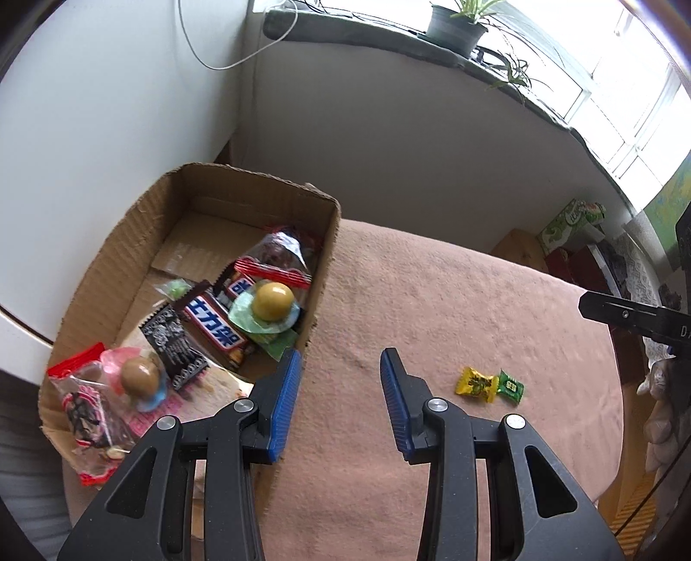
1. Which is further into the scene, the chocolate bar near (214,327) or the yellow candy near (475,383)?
The yellow candy.
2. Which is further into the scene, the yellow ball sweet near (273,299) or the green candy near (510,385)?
The green candy.
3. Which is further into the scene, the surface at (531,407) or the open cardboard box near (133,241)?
The surface at (531,407).
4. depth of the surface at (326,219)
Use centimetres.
Approximately 22.4 centimetres.
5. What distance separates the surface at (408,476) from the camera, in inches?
Approximately 6.7 inches.
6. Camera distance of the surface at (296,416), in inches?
Approximately 7.1 inches.
